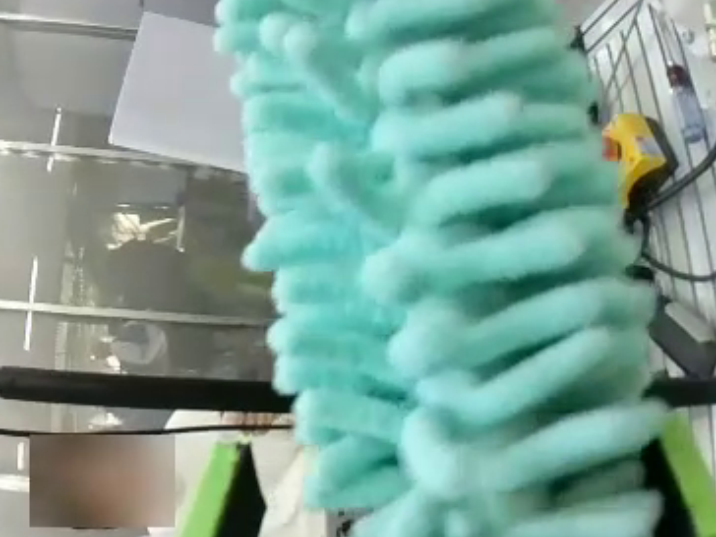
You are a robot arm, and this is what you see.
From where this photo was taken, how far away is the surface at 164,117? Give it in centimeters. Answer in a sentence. The depth is 60 centimeters.
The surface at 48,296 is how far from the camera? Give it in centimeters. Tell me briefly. Looks like 238 centimeters.
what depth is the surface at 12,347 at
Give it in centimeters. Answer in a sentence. The depth is 229 centimeters.
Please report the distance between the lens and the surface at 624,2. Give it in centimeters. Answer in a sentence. The camera is 70 centimeters from the surface at 624,2.
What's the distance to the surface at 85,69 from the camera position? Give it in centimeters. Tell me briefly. Roughly 266 centimeters from the viewpoint.
